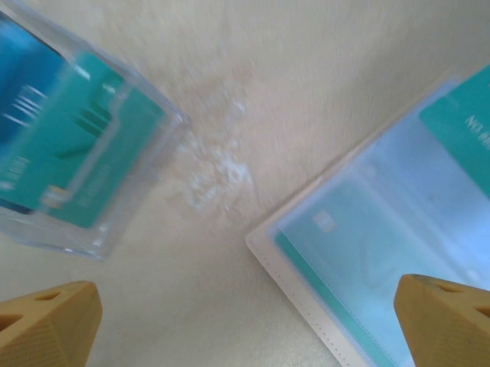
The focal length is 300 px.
Without any mirroring error, which side of the gripper does the teal-green card at x=458, y=118 show up on in the camera image, left or right? right
If the teal credit card at x=77, y=153 is handed over to where the teal-green card at x=458, y=118 sits, which way does it travel in the image, left or right? right
In the camera's view, shifting the gripper which way, left or right, would widen the sideways gap to the teal credit card at x=77, y=153? right
